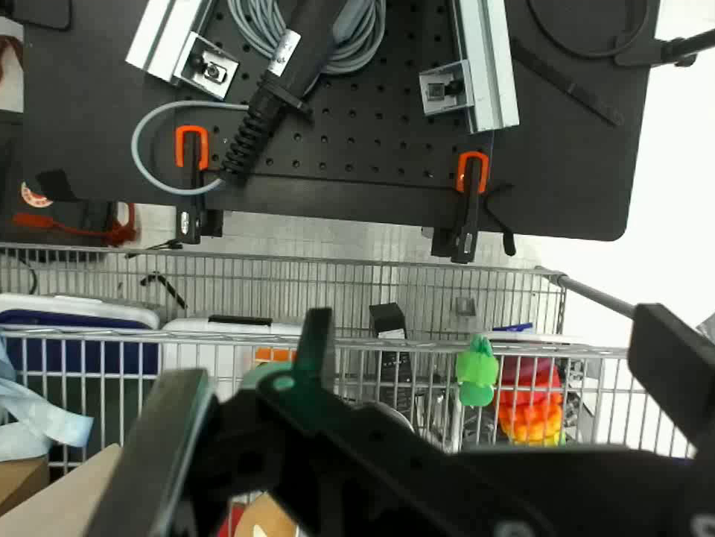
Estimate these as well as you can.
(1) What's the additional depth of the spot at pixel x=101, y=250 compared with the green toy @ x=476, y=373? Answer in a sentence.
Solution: Along the viewing axis, the spot at pixel x=101, y=250 lies beyond the green toy @ x=476, y=373 by 0.649 meters.
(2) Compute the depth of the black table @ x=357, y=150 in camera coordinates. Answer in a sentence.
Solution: In this image, the depth of the black table @ x=357, y=150 is roughly 0.542 meters.
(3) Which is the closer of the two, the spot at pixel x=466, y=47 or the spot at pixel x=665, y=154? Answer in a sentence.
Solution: Of the spot at pixel x=466, y=47 and the spot at pixel x=665, y=154, the shallower in depth is the spot at pixel x=466, y=47.
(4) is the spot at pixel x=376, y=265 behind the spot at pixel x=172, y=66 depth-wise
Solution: Yes.
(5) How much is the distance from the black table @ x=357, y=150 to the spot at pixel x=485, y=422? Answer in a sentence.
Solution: distance from the black table @ x=357, y=150 to the spot at pixel x=485, y=422 is roughly 0.727 meters
